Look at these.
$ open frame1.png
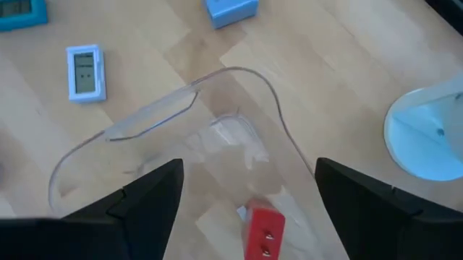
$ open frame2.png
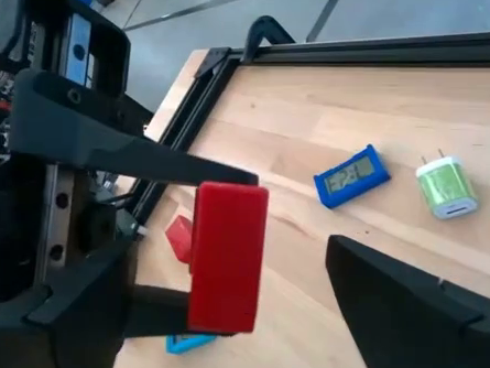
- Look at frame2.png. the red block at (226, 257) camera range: 8.3cm.
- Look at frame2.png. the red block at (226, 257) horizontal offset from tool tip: Left 0.5cm.
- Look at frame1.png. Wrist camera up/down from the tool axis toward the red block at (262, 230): Down.
